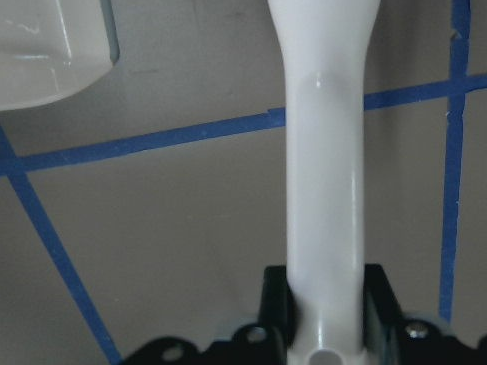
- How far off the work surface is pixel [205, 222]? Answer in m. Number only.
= 0.000
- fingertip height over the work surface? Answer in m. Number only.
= 0.107
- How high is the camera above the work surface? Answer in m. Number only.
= 0.217
